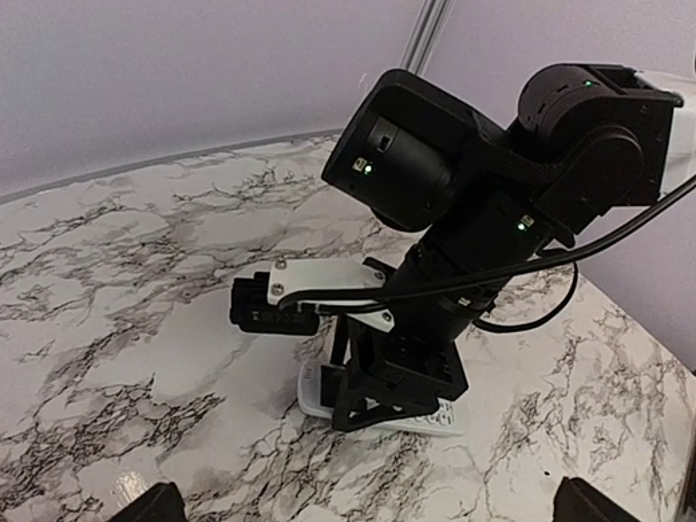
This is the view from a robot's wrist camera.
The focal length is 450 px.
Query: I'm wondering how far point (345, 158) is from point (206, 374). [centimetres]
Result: 21.3cm
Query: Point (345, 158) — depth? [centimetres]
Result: 21.0cm
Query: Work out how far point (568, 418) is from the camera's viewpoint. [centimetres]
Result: 40.4cm
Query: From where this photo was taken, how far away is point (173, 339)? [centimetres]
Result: 34.7cm
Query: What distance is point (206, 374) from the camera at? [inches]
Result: 13.1in
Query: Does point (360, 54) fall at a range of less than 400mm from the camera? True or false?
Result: false
